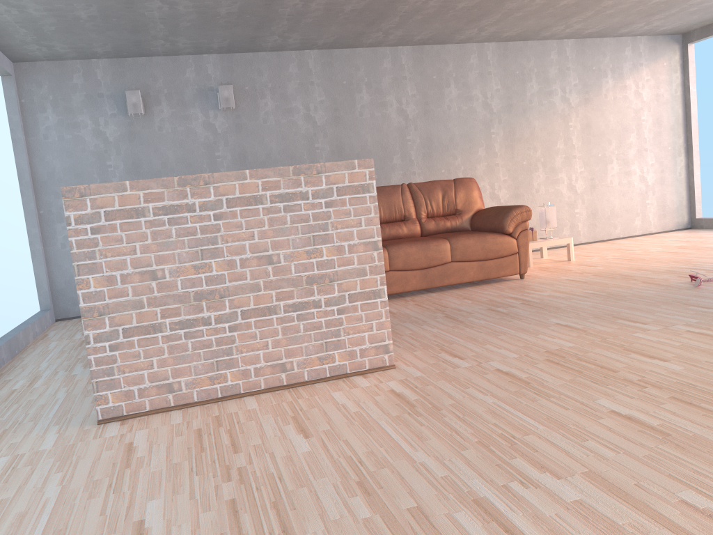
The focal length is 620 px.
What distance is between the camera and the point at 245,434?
2.44 meters

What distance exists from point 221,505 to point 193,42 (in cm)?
491

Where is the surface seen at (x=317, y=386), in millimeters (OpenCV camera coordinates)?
(-186, 571, 2969)

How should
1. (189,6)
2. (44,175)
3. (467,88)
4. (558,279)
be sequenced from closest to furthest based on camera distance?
(189,6) → (558,279) → (44,175) → (467,88)

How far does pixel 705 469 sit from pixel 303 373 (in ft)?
5.79

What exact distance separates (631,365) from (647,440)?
84cm

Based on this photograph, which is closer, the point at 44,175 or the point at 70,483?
the point at 70,483

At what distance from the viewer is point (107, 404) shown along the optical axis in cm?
276

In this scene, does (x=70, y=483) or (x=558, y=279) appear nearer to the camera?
(x=70, y=483)

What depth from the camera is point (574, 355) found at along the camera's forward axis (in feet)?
9.87

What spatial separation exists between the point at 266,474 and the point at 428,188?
4312 millimetres

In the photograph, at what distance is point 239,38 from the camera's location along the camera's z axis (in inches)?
228

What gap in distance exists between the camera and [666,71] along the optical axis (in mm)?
7784

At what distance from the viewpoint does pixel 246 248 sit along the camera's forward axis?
2.88 m

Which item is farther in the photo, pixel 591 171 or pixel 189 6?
pixel 591 171

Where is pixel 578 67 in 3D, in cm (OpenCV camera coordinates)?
(267, -240, 743)

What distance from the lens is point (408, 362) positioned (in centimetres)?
321

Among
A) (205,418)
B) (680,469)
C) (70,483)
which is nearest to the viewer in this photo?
(680,469)

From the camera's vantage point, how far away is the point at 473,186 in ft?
20.0

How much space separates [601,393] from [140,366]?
6.50 ft

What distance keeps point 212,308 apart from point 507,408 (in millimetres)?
1381

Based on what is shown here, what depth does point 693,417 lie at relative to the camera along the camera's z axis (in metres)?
2.13

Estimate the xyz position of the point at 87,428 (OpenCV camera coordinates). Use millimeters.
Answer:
(-1183, 709, 2715)
